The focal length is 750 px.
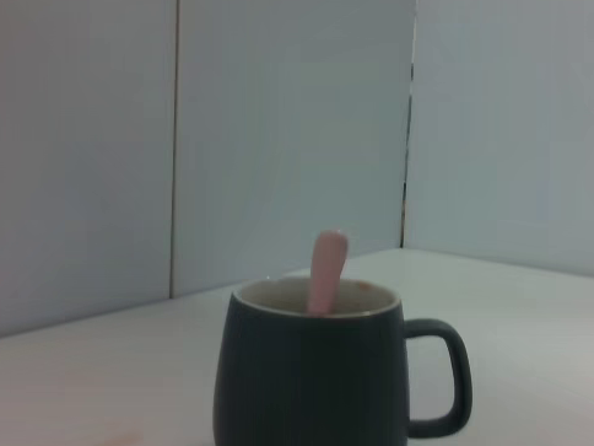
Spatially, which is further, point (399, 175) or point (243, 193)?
point (399, 175)

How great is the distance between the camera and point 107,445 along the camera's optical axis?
15.22 inches

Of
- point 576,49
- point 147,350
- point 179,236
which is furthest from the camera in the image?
point 576,49

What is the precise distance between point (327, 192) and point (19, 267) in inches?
14.78

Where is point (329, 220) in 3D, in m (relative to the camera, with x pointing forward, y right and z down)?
(0.848, 0.037, -0.003)

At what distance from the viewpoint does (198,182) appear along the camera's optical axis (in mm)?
676

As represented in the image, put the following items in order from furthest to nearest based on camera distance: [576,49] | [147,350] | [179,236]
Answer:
[576,49]
[179,236]
[147,350]

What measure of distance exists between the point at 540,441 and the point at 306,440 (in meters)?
0.157

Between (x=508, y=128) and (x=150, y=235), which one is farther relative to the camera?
(x=508, y=128)

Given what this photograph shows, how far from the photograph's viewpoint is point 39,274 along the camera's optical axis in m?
0.565

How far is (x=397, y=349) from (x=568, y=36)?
609 mm

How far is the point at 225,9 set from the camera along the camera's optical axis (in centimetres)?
66.5

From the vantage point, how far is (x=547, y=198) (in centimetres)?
86.8

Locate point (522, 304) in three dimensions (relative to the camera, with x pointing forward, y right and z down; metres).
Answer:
(0.720, 0.215, 0.077)

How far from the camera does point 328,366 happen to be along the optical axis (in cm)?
31.8

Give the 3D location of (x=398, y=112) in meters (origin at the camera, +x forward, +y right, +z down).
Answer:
(0.921, 0.125, -0.137)

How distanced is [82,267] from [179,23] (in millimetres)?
217

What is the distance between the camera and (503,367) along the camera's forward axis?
20.83 inches

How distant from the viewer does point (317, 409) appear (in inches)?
12.56

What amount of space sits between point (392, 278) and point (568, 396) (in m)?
0.345

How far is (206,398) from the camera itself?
45.2 centimetres

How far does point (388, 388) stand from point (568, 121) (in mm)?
602

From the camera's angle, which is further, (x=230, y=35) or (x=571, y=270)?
(x=571, y=270)
